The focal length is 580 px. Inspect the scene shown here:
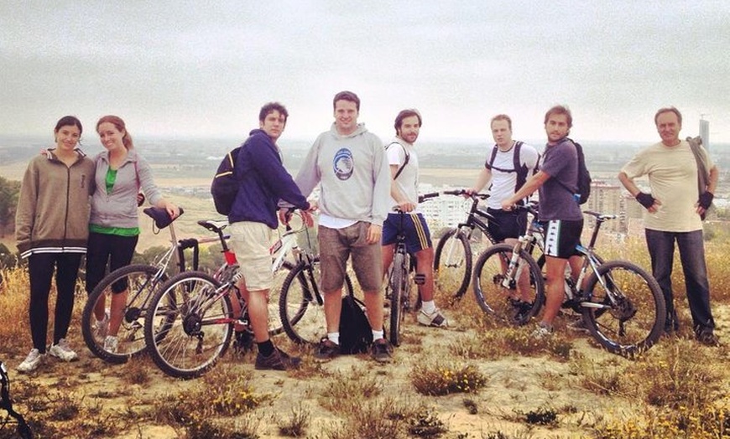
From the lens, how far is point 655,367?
14.3 feet

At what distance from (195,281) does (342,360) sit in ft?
4.81

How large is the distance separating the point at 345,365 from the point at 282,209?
1.51 meters

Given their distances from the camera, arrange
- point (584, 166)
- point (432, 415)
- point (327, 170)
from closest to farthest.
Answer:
point (432, 415) < point (327, 170) < point (584, 166)

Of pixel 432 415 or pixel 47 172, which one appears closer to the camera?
pixel 432 415

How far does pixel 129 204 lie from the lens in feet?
17.0

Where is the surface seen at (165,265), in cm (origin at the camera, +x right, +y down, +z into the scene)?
(-177, 41, 512)

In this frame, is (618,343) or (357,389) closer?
(357,389)

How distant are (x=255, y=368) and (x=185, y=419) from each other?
3.96ft

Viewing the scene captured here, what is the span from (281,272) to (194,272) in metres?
0.92

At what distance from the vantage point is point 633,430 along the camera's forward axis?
320cm

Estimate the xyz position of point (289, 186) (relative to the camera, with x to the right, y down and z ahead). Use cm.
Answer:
(-61, -27, 468)

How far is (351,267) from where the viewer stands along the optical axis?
5348 millimetres

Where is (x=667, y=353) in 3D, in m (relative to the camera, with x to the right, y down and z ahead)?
(2.56, 1.14, 4.89)

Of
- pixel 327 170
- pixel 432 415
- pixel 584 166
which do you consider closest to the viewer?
pixel 432 415

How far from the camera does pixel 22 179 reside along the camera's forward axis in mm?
4918

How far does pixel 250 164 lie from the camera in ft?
15.2

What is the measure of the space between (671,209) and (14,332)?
656 cm

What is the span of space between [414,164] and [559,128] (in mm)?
1459

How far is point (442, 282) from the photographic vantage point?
7477 mm

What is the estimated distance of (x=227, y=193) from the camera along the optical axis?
4.64 meters

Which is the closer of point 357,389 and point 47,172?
point 357,389

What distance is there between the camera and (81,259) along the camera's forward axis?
5.24m
